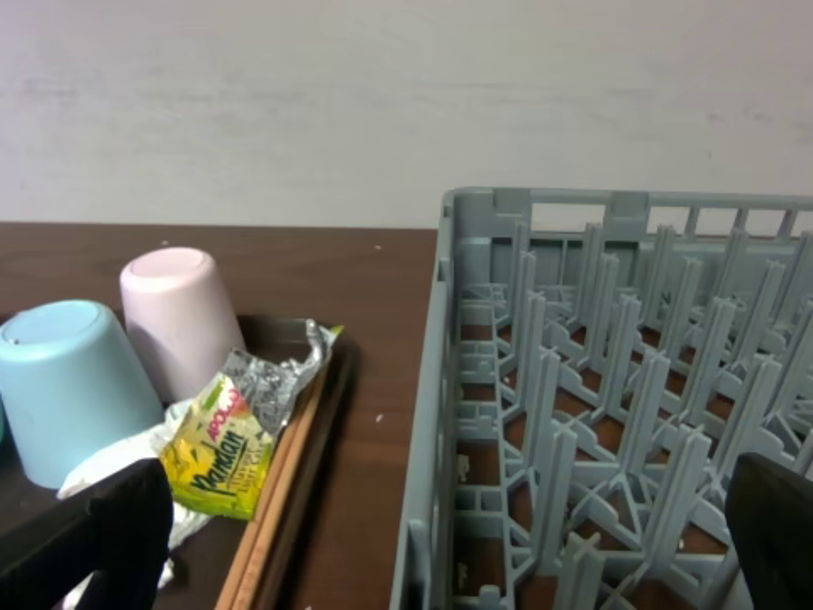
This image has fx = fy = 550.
Q1. How far does the hand need to go straight ahead to be even with the snack wrapper (centimetres)?
A1. Still 17 centimetres.

Q2. After going 24 centimetres forward, am I still short of the blue cup at <78, 397>? Reply YES or NO.
A2. NO

Q3. Which way, and how far, should the hand shift sideways to be centered on the blue cup at <78, 397> (centimetres)?
A3. About 19 centimetres left.

Q4. Estimate how far the snack wrapper sits to the left or right of the gripper tips. (in centimetres)
A4. I'd say 13 centimetres left.

